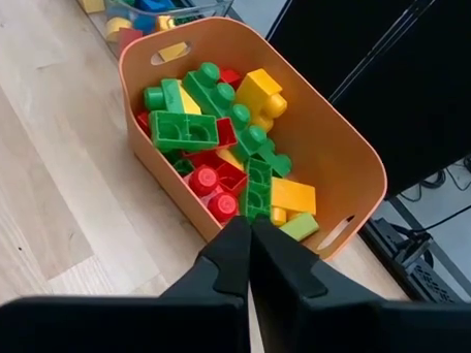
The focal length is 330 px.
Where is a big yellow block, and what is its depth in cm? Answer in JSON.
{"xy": [293, 194], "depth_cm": 40.5}
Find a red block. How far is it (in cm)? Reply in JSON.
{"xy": [229, 77], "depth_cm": 42.5}
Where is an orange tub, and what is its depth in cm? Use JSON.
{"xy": [337, 163], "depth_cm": 38.9}
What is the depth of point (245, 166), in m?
0.396
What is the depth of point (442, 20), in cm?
109.8
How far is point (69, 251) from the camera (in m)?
0.329
